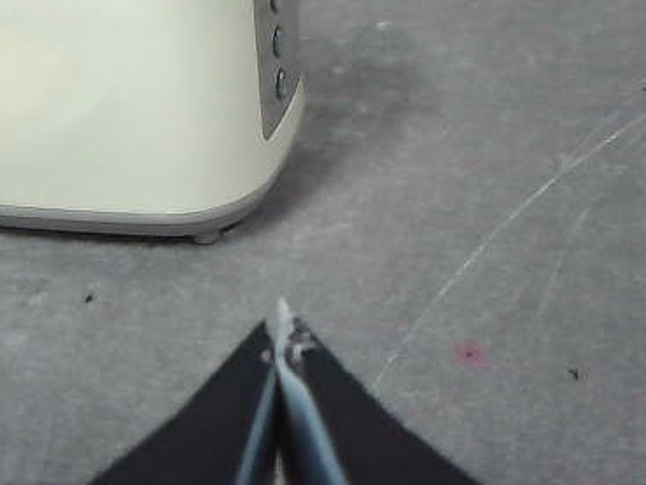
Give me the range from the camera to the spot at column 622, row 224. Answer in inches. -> 14.7
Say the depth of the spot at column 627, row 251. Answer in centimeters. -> 35.8
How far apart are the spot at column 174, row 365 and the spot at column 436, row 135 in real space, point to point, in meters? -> 0.216
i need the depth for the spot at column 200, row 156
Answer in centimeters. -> 33.0
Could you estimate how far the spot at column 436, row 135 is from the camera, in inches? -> 17.6
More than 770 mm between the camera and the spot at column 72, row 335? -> Nope.
